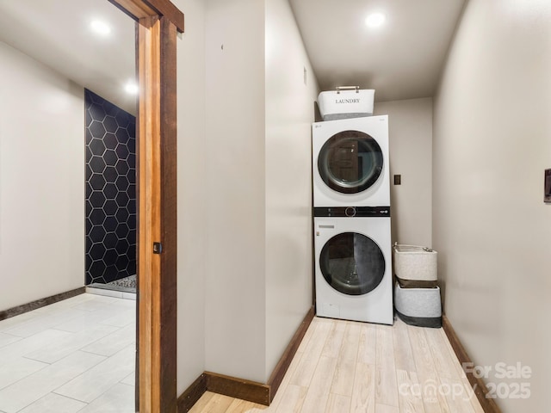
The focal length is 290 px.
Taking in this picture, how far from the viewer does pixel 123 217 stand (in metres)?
4.09

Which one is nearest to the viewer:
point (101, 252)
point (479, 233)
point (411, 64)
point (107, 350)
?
point (479, 233)

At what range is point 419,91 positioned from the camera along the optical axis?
3268 millimetres

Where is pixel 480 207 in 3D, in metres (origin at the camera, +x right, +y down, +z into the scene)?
(1.13, 0.01, 1.58)

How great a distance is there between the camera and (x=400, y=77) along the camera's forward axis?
2.92 meters

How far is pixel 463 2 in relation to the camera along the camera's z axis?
1.86m

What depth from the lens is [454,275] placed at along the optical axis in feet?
7.22

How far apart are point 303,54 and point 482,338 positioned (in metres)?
2.32

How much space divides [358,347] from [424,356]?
436 mm

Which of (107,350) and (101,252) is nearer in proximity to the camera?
(107,350)

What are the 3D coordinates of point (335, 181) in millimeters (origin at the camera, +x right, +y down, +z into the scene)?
(555, -236, 2674)

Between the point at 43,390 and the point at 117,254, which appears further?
the point at 117,254

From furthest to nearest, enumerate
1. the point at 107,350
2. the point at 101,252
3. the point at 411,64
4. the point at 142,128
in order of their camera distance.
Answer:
the point at 101,252 > the point at 411,64 > the point at 107,350 > the point at 142,128

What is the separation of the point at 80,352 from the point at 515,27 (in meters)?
3.10

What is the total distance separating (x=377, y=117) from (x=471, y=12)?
3.10ft

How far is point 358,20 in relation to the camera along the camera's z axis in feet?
6.82

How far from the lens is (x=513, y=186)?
1201 millimetres

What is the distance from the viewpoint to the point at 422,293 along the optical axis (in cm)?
252

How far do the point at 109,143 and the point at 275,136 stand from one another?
310 cm

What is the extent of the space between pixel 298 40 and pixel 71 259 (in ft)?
10.7

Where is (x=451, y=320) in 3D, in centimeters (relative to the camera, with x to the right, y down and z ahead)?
(139, 90, 227)

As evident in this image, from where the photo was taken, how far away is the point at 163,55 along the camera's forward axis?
51.7 inches
